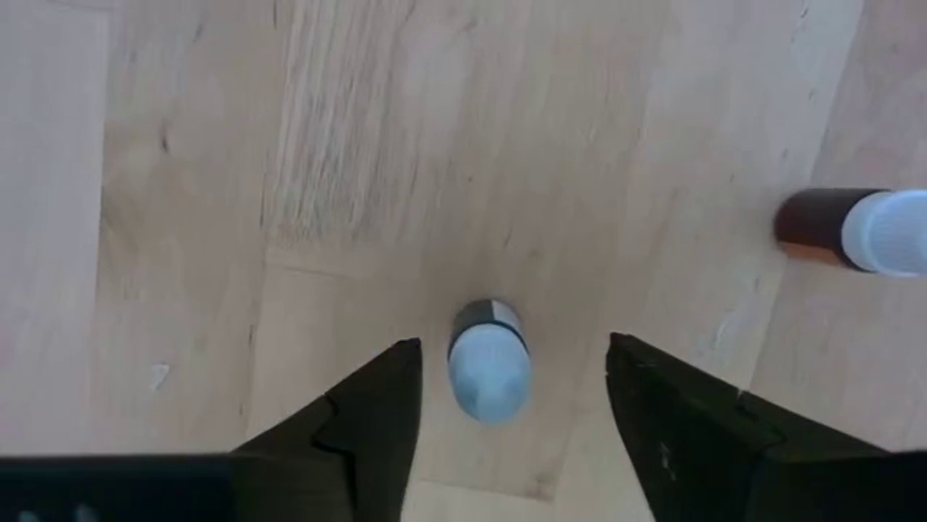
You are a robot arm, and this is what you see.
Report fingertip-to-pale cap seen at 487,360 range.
1.9 cm in a straight line.
